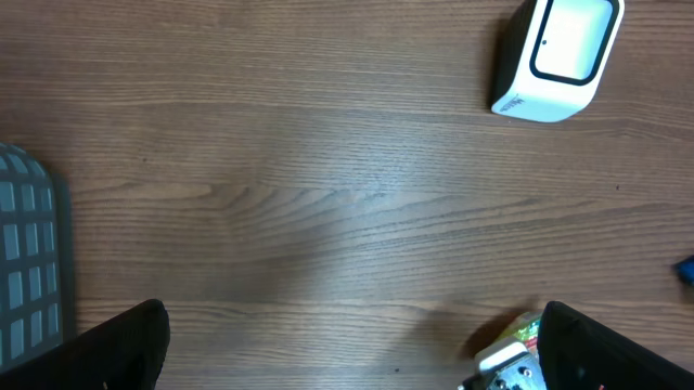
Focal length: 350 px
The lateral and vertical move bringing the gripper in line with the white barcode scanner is 0.20 metres to the right and 0.06 metres up.
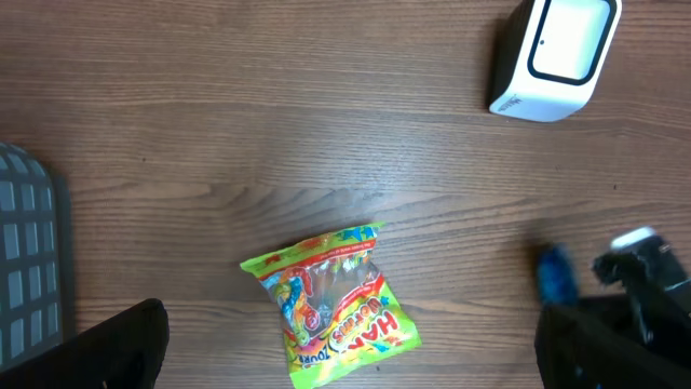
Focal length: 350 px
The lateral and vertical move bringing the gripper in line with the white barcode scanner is 0.21 metres to the right and 0.06 metres up.
